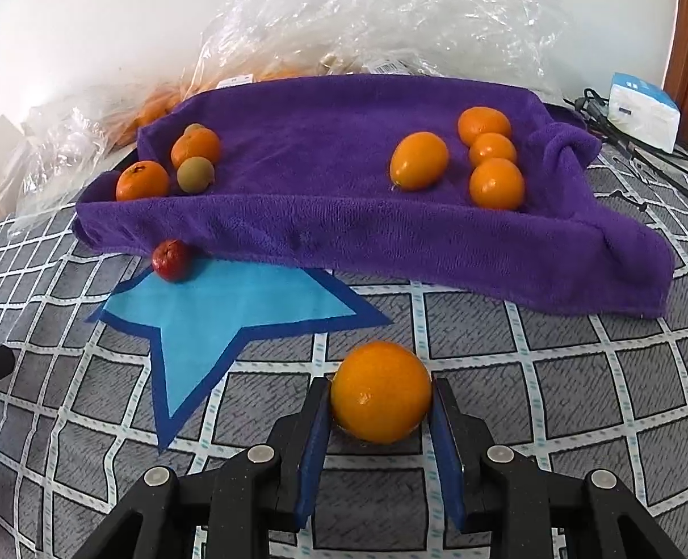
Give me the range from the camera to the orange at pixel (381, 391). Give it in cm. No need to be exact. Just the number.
10
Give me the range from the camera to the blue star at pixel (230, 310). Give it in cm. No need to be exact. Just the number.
16
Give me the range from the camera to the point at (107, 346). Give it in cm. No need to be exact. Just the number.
15
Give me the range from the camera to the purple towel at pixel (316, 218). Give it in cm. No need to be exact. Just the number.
15
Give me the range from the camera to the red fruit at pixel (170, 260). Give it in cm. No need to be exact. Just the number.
17
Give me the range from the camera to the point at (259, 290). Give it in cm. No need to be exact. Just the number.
17
